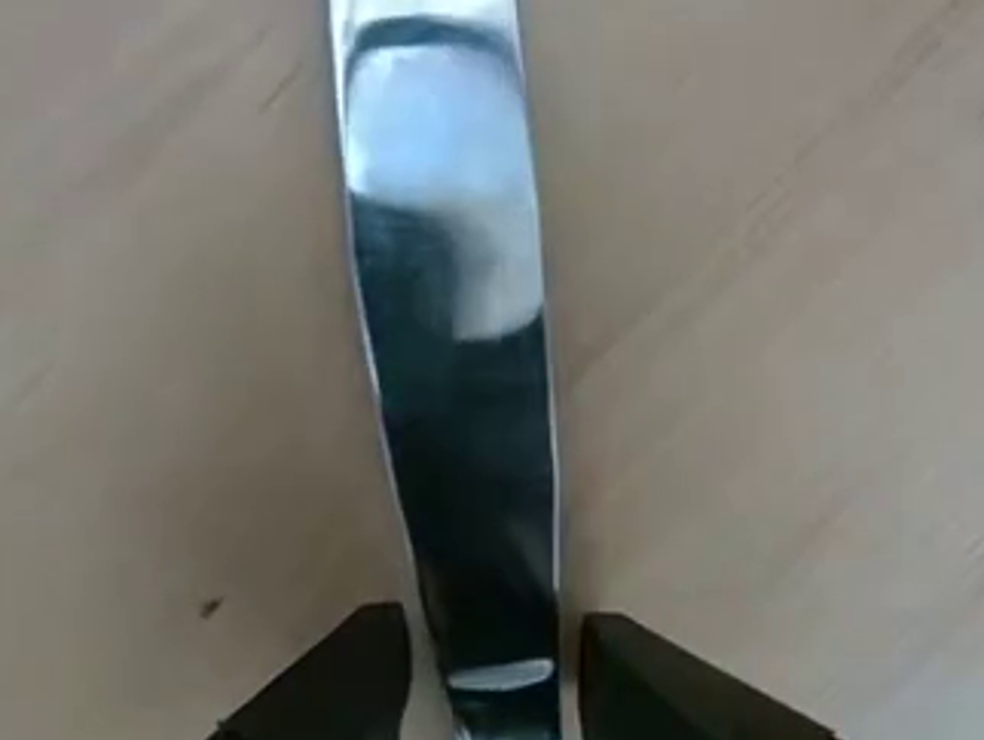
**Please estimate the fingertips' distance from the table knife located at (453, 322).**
39 mm

